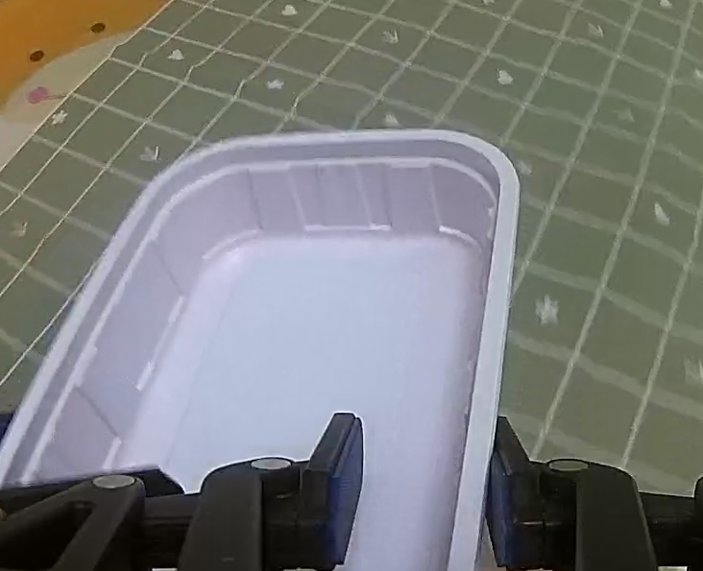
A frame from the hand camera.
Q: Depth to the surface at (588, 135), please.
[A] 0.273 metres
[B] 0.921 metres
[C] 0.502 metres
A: [C]
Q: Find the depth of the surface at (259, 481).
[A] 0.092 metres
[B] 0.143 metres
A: [A]
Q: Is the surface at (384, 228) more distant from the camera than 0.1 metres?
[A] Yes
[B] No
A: [A]
